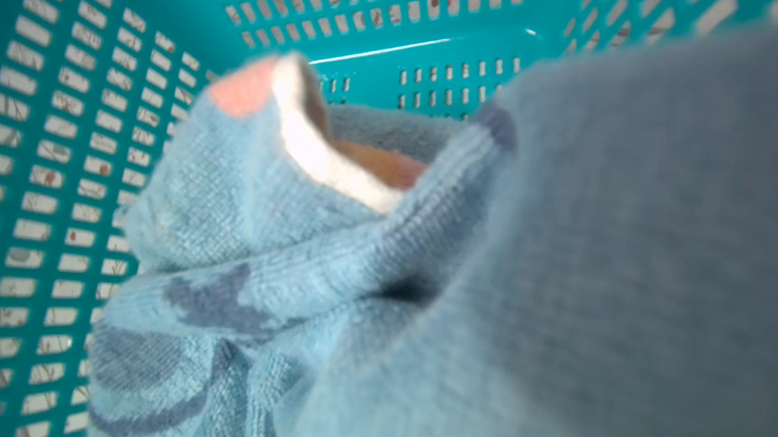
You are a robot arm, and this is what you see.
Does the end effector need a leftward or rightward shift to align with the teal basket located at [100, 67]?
left
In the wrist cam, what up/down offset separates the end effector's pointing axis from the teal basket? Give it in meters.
up: 0.098
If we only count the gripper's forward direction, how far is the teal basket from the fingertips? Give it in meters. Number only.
0.093
